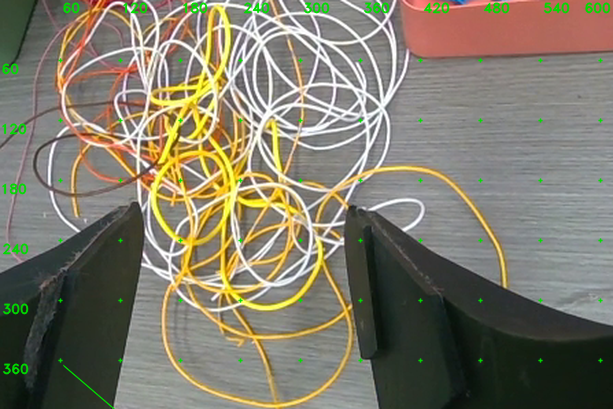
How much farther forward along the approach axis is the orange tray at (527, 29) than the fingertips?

~0.154 metres

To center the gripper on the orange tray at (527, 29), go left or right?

right

